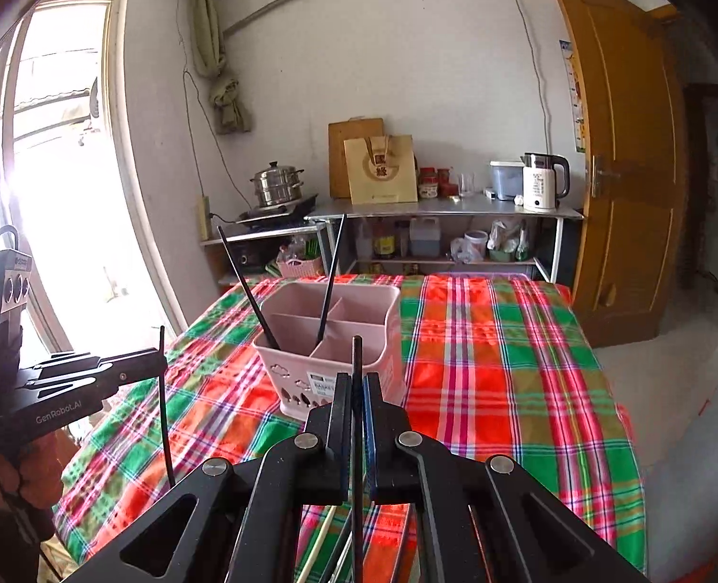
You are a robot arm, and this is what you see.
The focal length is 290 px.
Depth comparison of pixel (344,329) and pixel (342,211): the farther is pixel (342,211).
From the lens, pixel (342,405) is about 9 centimetres away.
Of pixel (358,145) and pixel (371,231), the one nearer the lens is pixel (358,145).
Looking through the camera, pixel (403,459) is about 7 centimetres away.
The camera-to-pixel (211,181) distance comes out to 142 centimetres.
